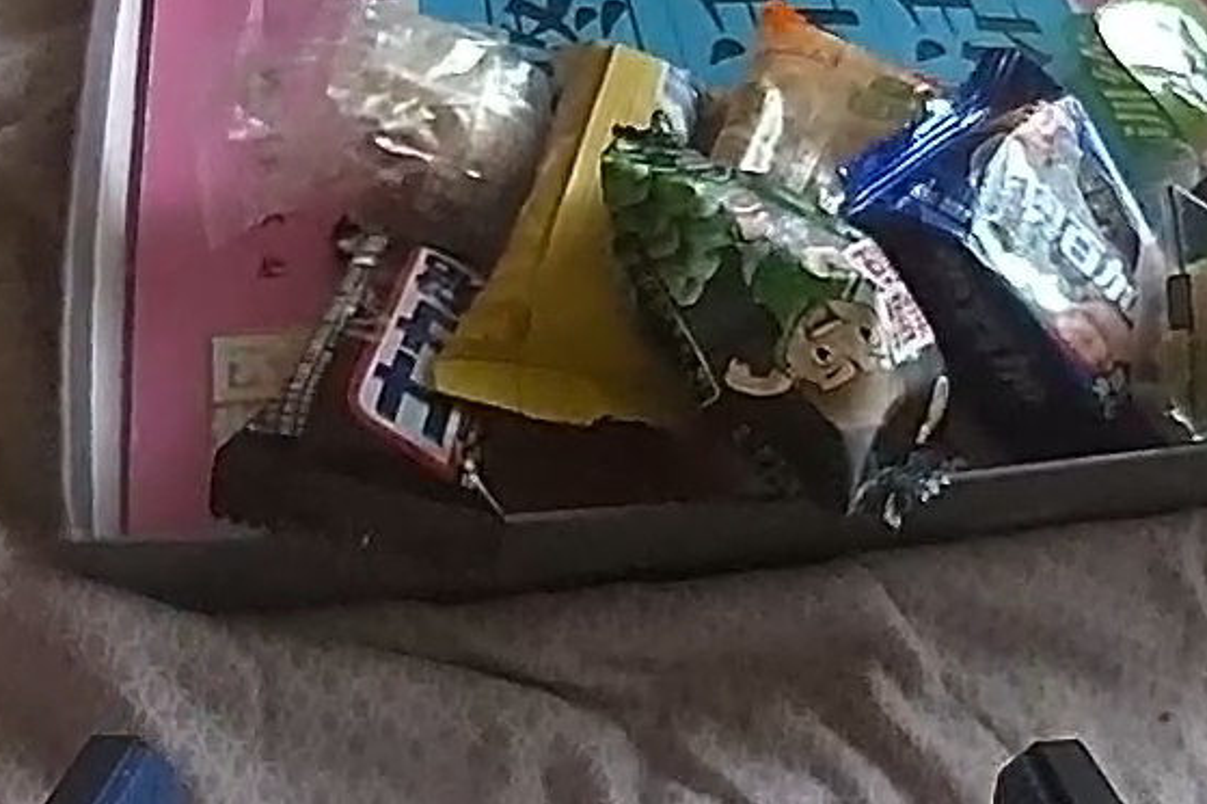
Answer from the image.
(1) From the camera's view, which side of the green snack packet seen at 776,305 should you push, left or right, to slide it toward the yellow packet seen at 547,336? Return JSON.
Solution: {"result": "right"}
(2) Quick one: tapping the yellow packet seen at 547,336 to move it nearer the green snack packet seen at 776,305. left or right side, as seen in the image? Return JSON.
Solution: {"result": "left"}
